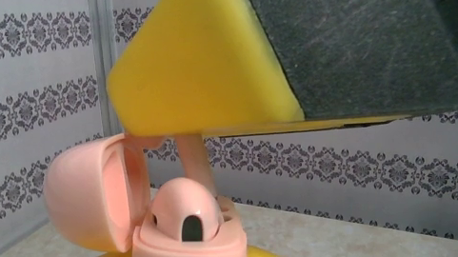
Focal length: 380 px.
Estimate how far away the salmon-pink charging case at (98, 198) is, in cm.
7.0
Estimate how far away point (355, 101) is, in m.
0.062
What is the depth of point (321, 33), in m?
0.062
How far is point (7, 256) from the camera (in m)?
0.594
